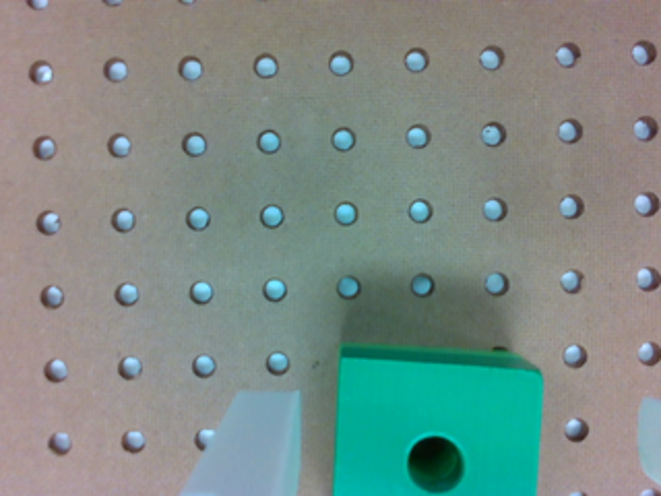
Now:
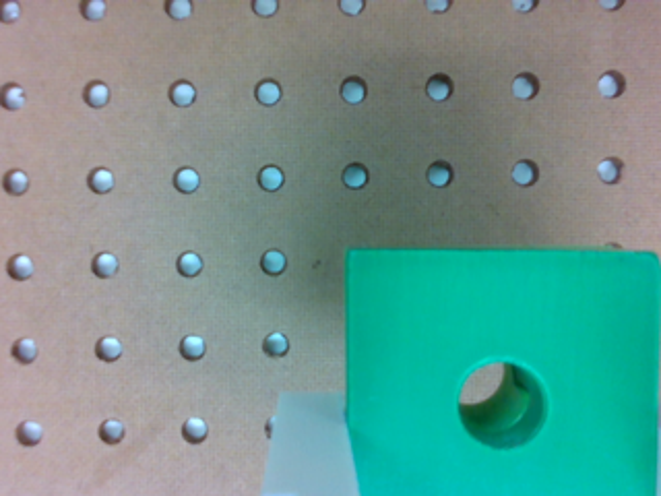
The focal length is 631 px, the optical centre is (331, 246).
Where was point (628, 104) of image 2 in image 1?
[587, 224]
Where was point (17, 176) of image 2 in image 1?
[54, 291]
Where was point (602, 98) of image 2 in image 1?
[563, 219]
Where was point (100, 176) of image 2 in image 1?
[126, 290]
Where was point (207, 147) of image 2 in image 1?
[219, 265]
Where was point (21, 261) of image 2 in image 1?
[58, 365]
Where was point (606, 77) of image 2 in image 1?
[566, 199]
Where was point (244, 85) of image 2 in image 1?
[251, 211]
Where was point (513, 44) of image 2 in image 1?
[484, 173]
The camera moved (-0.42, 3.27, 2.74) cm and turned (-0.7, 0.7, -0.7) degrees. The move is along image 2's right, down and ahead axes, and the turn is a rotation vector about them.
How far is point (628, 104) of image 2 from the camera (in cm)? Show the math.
Same point in image 1: (587, 224)
Lens distortion: small
Corrected for the turn = (587, 224) rotated by (0.7, -0.7, 0.7) degrees = (578, 219)
Disparity in y = 219 - 104 = 115 px
Pixels from centre = 219 - 246 = -27 px
Depth = (focal length * move down - pixels from centre * move ahead) / disparity = (631 * 3.27 - (-27) * 2.74) / 115 = (2063.37 - (-73.98)) / 115 = 2137.35 / 115 = 18.6 cm
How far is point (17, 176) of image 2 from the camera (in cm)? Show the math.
Same point in image 1: (54, 291)
Lens distortion: small
Corrected for the turn = (54, 291) rotated by (0.7, -0.7, 0.7) degrees = (44, 280)
Disparity in y = 280 - 176 = 104 px
Pixels from centre = 280 - 246 = 34 px
Depth = (focal length * move down - pixels from centre * move ahead) / disparity = (631 * 3.27 - 34 * 2.74) / 104 = (2063.37 - 93.16) / 104 = 1970.21 / 104 = 18.9 cm
